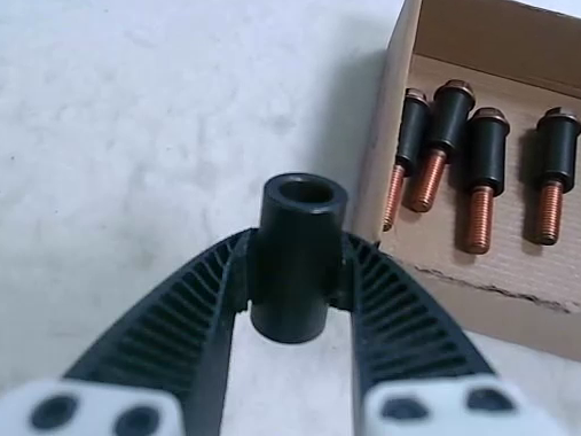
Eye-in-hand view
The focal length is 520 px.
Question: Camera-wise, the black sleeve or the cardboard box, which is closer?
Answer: The black sleeve

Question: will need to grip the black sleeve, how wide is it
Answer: Around 2.0 centimetres

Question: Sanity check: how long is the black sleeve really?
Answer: Around 4.2 centimetres

